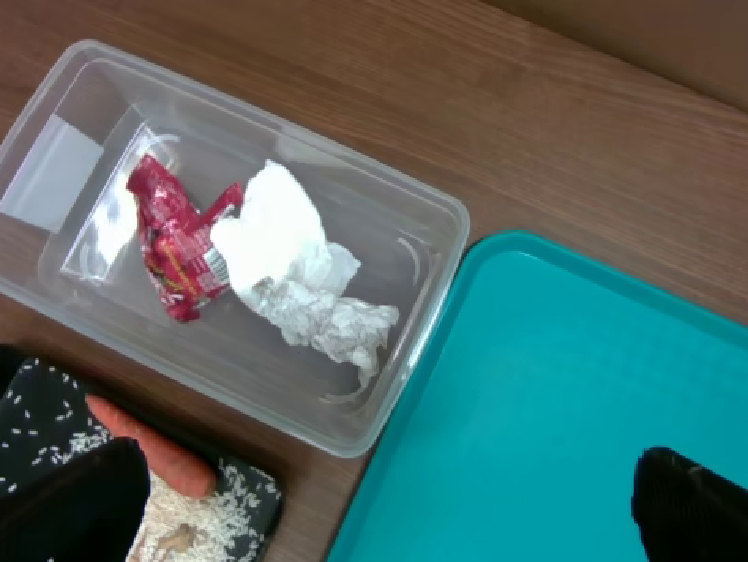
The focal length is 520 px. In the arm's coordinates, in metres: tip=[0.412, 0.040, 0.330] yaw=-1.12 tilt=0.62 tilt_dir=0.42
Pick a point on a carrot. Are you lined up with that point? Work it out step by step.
Carrot: at (182, 471)
Going straight down, the gripper lands at: (383, 396)
Error right in the picture ≈ -0.155 m
Error up in the picture ≈ -0.063 m
Picture right, in the arm's axes = (cos(yaw), sin(yaw)) = (cos(-1.12), sin(-1.12)) = (0.436, -0.900)
Picture up, in the arm's axes = (-sin(yaw), cos(yaw)) = (0.900, 0.436)
Move = error right × picture right + error up × picture up = -0.155 × (0.436, -0.900) + (-0.063) × (0.900, 0.436) = (-0.124, 0.112) m
Target = tip + move = (0.412, 0.040) + (-0.124, 0.112) = (0.288, 0.152) m
Distance to move = √((-0.124)² + 0.112²) = 0.167 m
Lined up (within 0.02 m)? 0.167 ≥ 0.02, so no
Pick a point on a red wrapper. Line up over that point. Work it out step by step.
Red wrapper: at (187, 266)
Going straight down, the gripper lands at: (383, 396)
Error right in the picture ≈ -0.159 m
Error up in the picture ≈ 0.097 m
Picture right, in the arm's axes = (cos(yaw), sin(yaw)) = (cos(-1.12), sin(-1.12)) = (0.436, -0.900)
Picture up, in the arm's axes = (-sin(yaw), cos(yaw)) = (0.900, 0.436)
Move = error right × picture right + error up × picture up = -0.159 × (0.436, -0.900) + 0.097 × (0.900, 0.436) = (0.018, 0.185) m
Target = tip + move = (0.412, 0.040) + (0.018, 0.185) = (0.430, 0.225) m
Distance to move = √(0.018² + 0.185²) = 0.186 m
Already lined up (within 0.02 m)? 0.186 ≥ 0.02, so no
